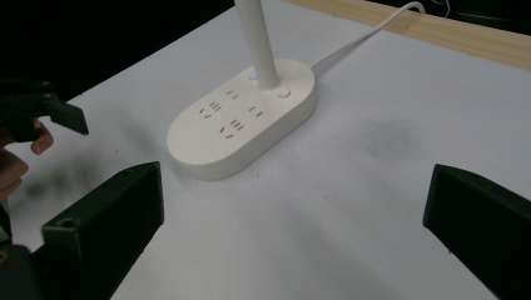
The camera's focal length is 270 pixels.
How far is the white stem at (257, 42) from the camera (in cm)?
24.5
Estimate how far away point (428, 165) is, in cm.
23.3
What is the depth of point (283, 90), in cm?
28.9
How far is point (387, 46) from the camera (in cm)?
34.6
